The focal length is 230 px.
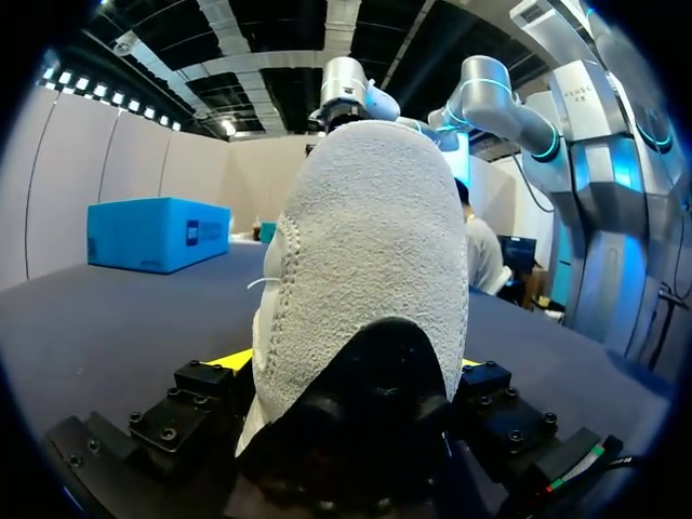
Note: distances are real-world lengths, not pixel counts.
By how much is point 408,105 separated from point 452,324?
19.102 ft

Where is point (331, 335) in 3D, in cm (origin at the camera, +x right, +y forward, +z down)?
(-0.3, 6.0, 1.9)

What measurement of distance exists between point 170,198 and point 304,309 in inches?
16.03

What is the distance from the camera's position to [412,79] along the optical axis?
11.333 feet

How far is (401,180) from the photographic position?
0.066 m

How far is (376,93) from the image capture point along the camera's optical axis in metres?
0.435

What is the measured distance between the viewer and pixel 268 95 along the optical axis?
3987 millimetres

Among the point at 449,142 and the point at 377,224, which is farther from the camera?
the point at 449,142

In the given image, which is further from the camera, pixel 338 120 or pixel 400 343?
pixel 338 120

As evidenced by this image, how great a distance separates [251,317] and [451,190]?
0.217 m

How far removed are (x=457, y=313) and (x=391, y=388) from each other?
3.1 centimetres

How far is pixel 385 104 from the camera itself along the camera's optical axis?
17.50 inches

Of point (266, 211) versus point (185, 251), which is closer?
point (185, 251)

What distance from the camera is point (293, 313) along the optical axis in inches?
2.50

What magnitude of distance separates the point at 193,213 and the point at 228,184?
2395 millimetres

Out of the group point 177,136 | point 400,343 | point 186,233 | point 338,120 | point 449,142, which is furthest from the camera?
point 177,136

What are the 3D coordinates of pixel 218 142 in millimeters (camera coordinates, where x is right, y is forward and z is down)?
(-1534, 2199, -1502)

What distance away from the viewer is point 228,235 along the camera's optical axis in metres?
0.661

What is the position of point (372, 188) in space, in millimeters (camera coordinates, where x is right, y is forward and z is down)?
(8, 65, -23)

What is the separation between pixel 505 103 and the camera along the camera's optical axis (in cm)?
29.9

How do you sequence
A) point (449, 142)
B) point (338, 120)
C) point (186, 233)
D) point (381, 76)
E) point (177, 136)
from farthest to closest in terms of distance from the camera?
point (381, 76)
point (177, 136)
point (449, 142)
point (186, 233)
point (338, 120)

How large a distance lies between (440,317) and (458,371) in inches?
0.88

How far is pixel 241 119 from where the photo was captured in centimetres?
481.9
